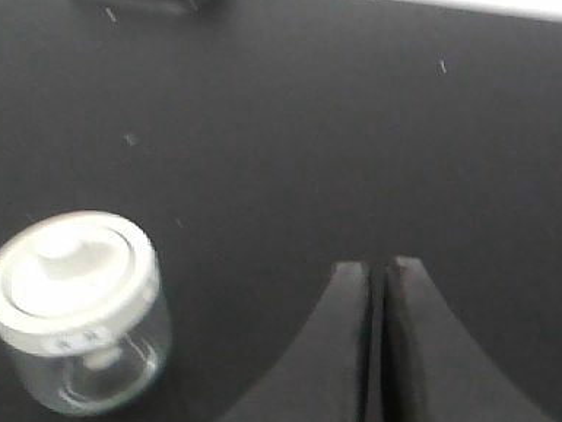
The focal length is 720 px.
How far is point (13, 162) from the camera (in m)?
0.556
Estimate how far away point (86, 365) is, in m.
0.352
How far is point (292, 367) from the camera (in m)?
0.085
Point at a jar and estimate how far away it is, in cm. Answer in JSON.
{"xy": [75, 311], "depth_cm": 34.3}
